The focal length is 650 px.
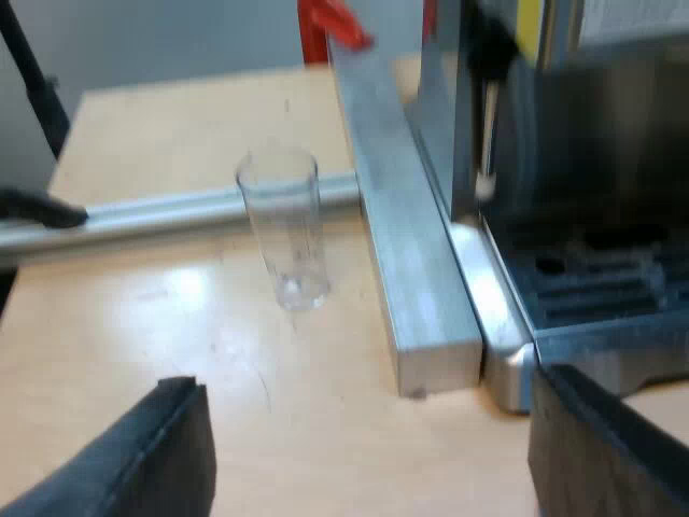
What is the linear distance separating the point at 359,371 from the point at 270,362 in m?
0.06

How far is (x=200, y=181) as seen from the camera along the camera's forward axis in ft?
1.97

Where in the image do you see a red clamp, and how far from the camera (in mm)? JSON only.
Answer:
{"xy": [334, 22], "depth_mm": 664}

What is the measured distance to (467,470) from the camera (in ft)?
1.23

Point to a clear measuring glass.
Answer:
(284, 228)

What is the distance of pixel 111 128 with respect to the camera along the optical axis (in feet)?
2.24

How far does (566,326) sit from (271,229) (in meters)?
0.19

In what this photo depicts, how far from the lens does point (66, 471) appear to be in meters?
0.09

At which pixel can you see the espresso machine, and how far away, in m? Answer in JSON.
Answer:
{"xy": [581, 162], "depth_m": 0.431}

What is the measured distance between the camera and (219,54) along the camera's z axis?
1.01 m

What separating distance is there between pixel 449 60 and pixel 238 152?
0.29 m

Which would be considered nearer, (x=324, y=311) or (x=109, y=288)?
(x=324, y=311)

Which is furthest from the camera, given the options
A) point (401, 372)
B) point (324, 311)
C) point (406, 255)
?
point (324, 311)

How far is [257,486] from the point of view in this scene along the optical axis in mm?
377

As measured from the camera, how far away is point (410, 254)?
435 millimetres

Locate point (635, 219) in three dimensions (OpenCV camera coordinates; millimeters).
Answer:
(187, -37, 437)

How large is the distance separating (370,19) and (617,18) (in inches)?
19.95

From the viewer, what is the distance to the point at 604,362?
0.37 metres

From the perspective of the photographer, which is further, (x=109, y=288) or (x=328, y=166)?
(x=328, y=166)

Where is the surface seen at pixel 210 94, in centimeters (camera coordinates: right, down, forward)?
(-15.6, -19.8, 71.9)
